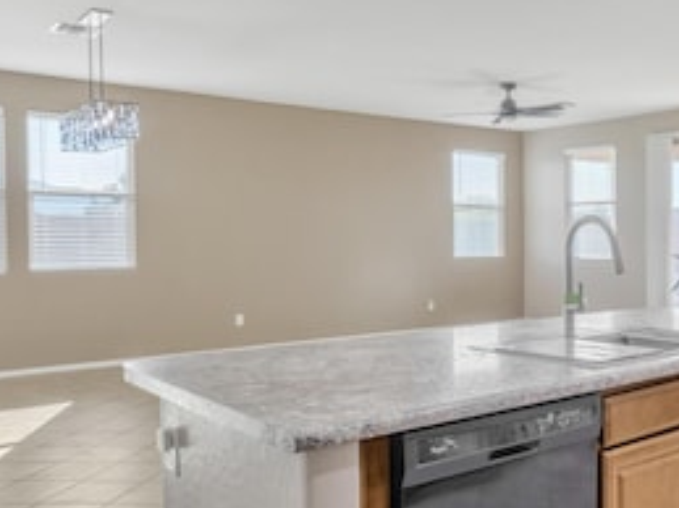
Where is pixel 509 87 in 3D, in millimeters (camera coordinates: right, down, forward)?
(1625, -1587, 7045)

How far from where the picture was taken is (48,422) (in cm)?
569

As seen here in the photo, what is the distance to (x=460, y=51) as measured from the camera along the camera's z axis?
5.92 meters

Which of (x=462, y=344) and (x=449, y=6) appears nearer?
(x=462, y=344)

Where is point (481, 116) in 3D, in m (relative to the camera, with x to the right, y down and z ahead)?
(1.58, -1.52, 8.26)

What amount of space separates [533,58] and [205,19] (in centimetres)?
247

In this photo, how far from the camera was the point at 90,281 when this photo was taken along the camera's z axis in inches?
307

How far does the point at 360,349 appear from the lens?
7.70ft

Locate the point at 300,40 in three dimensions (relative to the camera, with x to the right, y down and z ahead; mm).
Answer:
(-233, -1578, 5858)

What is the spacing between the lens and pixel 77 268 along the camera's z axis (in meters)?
7.76

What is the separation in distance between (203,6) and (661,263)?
19.1 feet

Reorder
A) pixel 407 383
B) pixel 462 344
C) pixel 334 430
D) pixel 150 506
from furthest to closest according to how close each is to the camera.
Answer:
pixel 150 506, pixel 462 344, pixel 407 383, pixel 334 430

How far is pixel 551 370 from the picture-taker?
1.90 m

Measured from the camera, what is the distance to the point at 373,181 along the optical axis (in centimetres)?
913

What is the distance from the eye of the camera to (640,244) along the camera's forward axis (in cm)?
846

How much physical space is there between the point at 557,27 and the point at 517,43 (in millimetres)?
506

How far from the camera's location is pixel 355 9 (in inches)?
196

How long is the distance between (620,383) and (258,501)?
0.90 m

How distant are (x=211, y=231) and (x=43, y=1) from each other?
11.2 ft

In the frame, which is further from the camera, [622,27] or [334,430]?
[622,27]

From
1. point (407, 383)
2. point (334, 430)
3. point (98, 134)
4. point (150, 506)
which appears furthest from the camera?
point (98, 134)

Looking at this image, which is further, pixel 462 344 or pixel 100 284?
pixel 100 284

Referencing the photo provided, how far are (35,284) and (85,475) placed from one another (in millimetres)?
3506
